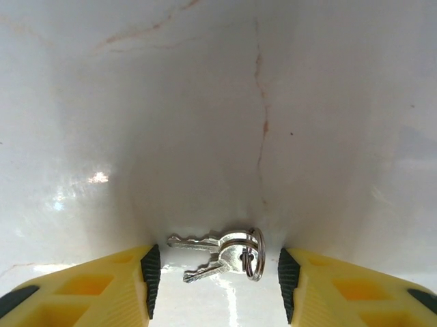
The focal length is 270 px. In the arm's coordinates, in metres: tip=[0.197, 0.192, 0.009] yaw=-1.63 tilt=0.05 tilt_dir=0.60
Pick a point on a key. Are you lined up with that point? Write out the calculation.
Key: at (205, 241)
Where the gripper would land: (221, 259)
Error right in the picture ≈ -0.006 m
Error up in the picture ≈ 0.009 m
Picture right, in the arm's axes = (cos(yaw), sin(yaw)) = (cos(-1.63), sin(-1.63)) = (-0.059, -0.998)
Picture up, in the arm's axes = (-sin(yaw), cos(yaw)) = (0.998, -0.059)
Move = error right * picture right + error up * picture up = -0.006 * (-0.059, -0.998) + 0.009 * (0.998, -0.059) = (0.009, 0.005) m
Target = tip + move = (0.197, 0.192) + (0.009, 0.005) = (0.206, 0.197) m
Length of the move = sqrt(0.009^2 + 0.005^2) = 0.010 m
Lined up (within 0.02 m)? 0.010 < 0.02, so yes
